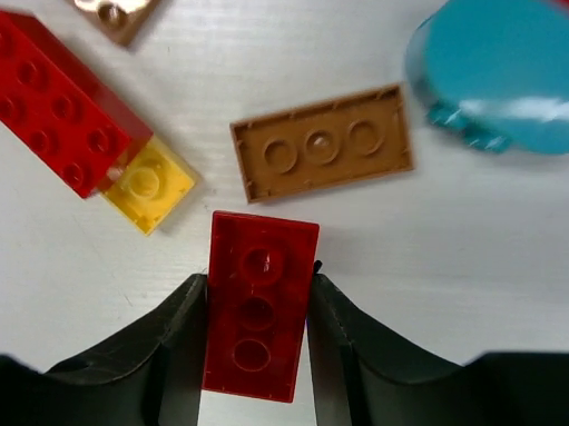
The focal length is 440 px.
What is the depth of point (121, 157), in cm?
15.3
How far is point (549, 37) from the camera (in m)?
0.12
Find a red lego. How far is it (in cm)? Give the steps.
Position in the image: (262, 255)
Endpoints: (242, 393), (267, 217)
Span in the image = √((267 - 242)² + (393 - 217)²) = 178 px
Actual span ≈ 5.9 cm
Depth = focal length · actual span / span in the image = 440 · 5.9 / 178 = 14.6 cm
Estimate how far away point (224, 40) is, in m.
0.17
